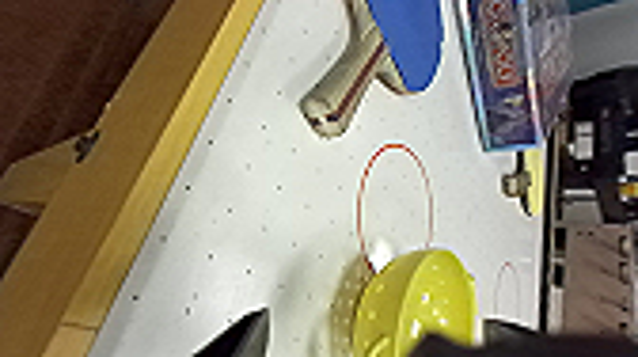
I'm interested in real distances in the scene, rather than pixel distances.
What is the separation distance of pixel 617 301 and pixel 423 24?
6.995 ft

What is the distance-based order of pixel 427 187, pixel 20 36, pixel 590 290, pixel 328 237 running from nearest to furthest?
pixel 328 237
pixel 427 187
pixel 20 36
pixel 590 290

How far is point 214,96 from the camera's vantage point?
15.7 centimetres

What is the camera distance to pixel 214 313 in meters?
0.172

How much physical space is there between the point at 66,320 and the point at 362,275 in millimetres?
190

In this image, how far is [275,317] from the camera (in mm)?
199

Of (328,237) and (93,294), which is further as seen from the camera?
(328,237)

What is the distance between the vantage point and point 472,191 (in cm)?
43.7

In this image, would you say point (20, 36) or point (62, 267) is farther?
point (20, 36)

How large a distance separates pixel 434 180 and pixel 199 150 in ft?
0.861

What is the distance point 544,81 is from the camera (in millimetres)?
456

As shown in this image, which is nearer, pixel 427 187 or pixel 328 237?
pixel 328 237

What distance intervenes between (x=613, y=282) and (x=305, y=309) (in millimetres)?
2247

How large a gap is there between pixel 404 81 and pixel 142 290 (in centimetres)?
24.4

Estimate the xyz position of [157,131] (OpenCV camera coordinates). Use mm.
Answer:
(-68, -20, 146)

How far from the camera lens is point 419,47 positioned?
31.8 cm

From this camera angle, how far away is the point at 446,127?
1.276ft

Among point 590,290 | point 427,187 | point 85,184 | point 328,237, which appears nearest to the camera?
point 85,184

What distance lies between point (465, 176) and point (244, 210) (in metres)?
0.322

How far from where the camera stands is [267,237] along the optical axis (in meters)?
0.199

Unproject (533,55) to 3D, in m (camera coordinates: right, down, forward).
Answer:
(0.251, -0.145, 0.403)

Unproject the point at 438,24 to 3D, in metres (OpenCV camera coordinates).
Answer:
(0.126, -0.162, 0.362)

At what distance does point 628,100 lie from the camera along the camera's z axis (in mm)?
1834
